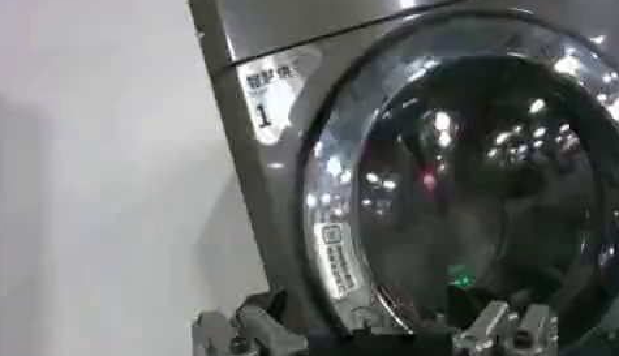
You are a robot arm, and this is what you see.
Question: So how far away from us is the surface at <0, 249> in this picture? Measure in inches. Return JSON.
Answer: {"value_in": 53.0}

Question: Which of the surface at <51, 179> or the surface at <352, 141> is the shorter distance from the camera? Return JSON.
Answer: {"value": "surface at <352, 141>"}

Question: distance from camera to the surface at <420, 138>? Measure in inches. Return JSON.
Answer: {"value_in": 25.6}

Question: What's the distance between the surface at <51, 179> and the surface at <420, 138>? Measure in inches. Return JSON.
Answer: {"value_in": 46.9}

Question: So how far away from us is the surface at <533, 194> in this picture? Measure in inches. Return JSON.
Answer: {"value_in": 25.5}

